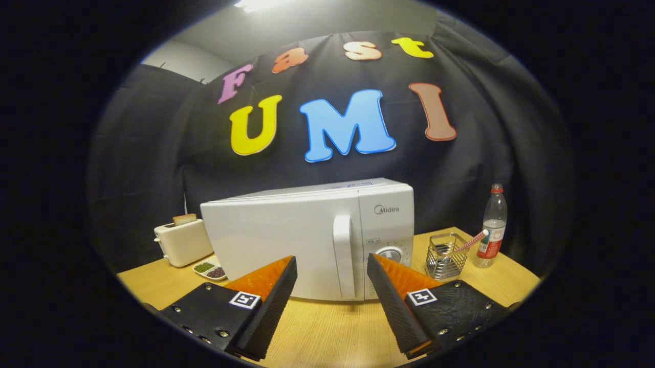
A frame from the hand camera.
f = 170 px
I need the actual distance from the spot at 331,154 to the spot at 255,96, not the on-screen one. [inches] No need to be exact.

22 in

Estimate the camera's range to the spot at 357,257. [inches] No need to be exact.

9 in

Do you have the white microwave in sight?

yes

